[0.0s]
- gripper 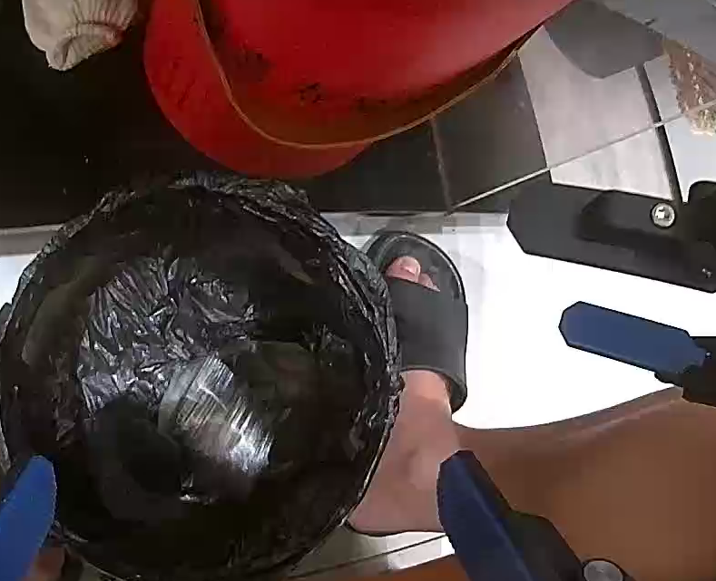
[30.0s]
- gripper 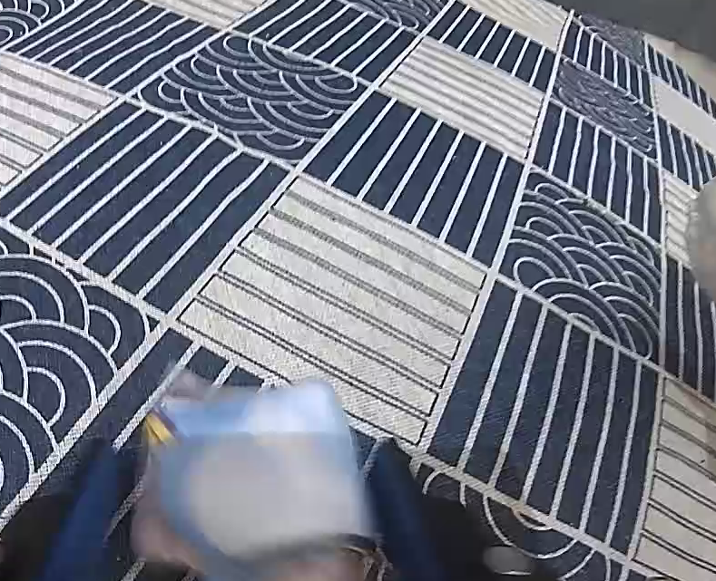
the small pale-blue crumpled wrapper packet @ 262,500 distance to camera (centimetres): 9.6
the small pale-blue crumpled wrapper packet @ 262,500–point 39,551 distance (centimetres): 4.1
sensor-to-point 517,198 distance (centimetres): 21.8
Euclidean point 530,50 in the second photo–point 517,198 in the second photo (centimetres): 15.6
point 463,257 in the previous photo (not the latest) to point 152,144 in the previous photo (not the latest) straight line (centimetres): 33.0
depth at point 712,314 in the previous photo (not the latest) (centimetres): 83.1
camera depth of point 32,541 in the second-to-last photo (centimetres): 8.9
